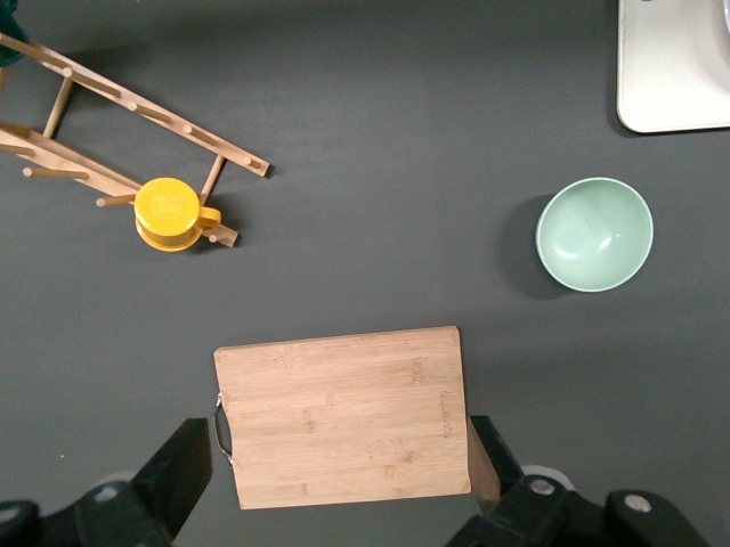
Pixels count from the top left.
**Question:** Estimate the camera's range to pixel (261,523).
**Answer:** 64.6 cm

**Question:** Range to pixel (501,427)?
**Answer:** 61.1 cm

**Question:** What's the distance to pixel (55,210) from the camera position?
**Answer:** 59.5 cm

